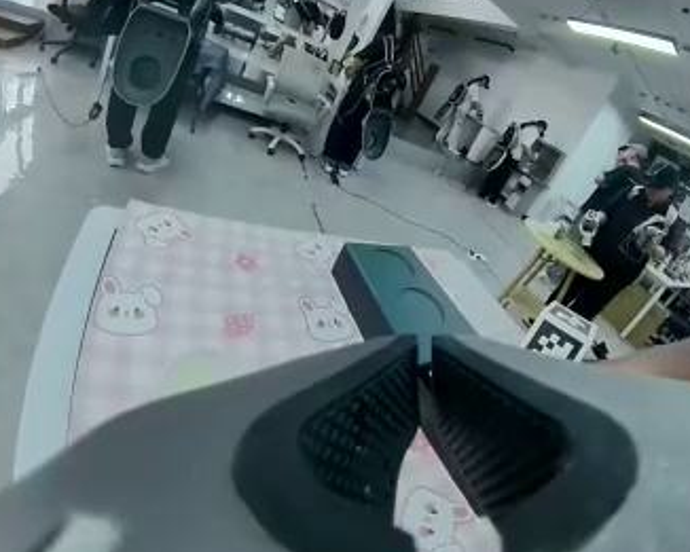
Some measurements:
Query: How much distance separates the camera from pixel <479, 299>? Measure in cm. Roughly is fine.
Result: 72
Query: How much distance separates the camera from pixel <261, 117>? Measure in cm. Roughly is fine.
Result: 310
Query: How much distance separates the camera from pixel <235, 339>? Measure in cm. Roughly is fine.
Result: 42
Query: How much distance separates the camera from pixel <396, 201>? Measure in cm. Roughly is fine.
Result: 300
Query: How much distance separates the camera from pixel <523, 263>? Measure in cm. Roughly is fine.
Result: 310
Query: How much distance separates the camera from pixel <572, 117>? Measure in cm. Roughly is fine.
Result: 327
